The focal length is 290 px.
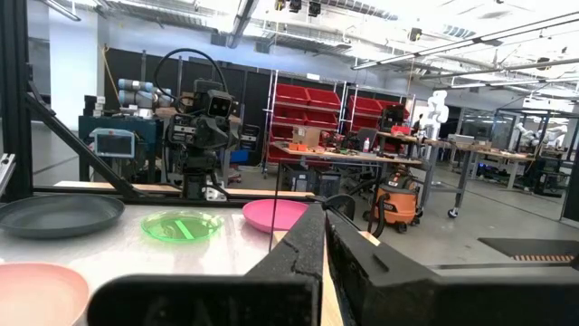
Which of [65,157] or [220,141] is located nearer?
[220,141]

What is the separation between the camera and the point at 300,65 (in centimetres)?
501.4

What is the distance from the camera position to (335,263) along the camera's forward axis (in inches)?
3.44

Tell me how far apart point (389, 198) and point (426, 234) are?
0.494 metres

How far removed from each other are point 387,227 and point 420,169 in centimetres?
102.2

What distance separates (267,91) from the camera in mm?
4016

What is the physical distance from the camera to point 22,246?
45.0 cm

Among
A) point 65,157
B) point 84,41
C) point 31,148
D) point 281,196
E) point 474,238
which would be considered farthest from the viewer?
point 84,41

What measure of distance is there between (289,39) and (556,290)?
5.204 m

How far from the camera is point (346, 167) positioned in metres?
3.711

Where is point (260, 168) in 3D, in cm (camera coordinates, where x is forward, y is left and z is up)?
(417.5, 43.4, -6.2)

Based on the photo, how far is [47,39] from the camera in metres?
3.686

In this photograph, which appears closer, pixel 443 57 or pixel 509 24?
pixel 509 24

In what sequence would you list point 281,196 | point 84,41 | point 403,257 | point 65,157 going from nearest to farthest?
point 403,257, point 281,196, point 65,157, point 84,41

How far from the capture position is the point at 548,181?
197.16 inches

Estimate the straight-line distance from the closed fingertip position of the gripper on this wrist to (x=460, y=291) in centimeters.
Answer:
7.5

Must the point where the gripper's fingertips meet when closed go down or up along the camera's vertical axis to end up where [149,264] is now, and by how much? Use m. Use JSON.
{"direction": "down", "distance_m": 0.136}

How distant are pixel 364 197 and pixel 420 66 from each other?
2958 mm

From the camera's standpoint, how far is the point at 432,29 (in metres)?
4.272

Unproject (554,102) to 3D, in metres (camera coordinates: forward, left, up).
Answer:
(4.992, -4.509, 1.056)

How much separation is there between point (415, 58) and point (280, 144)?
3141mm

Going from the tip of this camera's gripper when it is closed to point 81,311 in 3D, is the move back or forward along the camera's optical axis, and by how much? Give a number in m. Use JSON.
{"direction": "forward", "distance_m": 0.203}

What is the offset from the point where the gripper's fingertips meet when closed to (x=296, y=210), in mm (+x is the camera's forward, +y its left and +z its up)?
(632, -3, -97)

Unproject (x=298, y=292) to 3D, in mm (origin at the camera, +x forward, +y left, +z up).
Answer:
(36, -1, -16)

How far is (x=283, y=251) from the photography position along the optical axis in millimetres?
70

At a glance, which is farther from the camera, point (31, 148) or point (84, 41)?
point (84, 41)

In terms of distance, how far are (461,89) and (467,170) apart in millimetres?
2287
